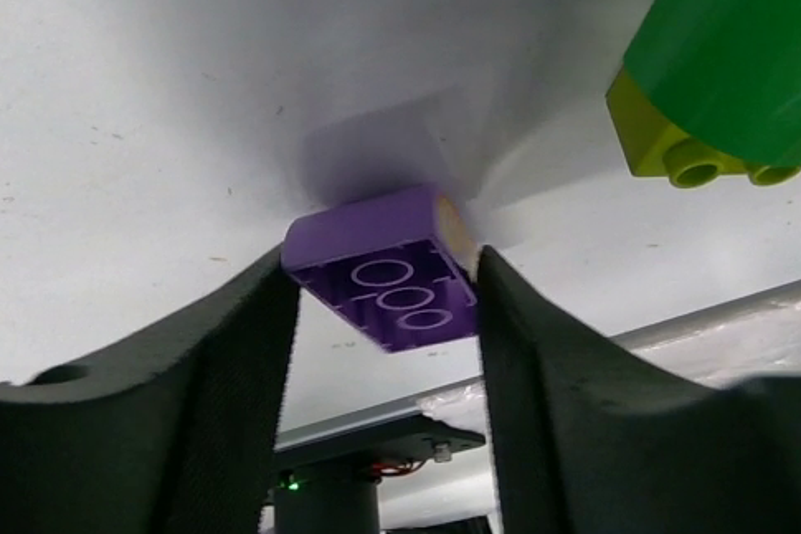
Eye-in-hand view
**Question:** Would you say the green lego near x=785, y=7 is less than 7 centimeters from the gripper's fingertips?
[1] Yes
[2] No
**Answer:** 2

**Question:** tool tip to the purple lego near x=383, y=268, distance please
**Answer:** 0.008 meters

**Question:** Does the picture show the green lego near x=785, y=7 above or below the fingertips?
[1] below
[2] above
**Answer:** 2

